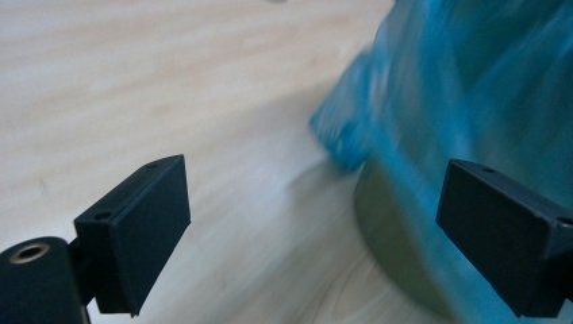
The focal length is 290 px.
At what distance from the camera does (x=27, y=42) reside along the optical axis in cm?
28.7

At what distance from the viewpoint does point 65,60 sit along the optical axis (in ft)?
0.93

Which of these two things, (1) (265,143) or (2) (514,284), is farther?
(1) (265,143)

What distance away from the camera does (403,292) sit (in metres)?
0.21

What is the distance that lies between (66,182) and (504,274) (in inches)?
9.90

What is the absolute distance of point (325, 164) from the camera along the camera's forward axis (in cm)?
27.0

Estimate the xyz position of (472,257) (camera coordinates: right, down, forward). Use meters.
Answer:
(0.053, 0.027, 0.083)

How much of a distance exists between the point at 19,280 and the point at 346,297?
0.19 meters

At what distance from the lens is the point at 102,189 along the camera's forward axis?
8.29 inches

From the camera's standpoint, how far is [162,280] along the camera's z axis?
0.600 feet

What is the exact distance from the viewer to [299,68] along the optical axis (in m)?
0.35

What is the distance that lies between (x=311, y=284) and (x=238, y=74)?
0.752ft

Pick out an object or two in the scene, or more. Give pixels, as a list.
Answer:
- blue bag (473, 87)

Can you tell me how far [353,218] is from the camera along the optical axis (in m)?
0.24

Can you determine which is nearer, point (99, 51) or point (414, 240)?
point (414, 240)

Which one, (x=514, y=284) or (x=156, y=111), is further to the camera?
(x=156, y=111)

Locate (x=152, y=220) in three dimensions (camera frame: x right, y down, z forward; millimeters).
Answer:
(-35, 15, 76)

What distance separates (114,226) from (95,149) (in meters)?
0.20
